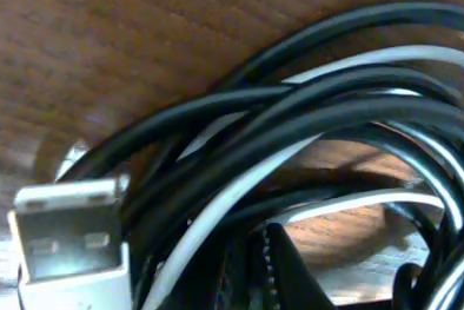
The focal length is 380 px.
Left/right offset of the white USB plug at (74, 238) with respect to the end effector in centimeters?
Left 2.2 cm.
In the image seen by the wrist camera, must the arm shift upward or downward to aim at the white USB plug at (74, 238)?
Up.
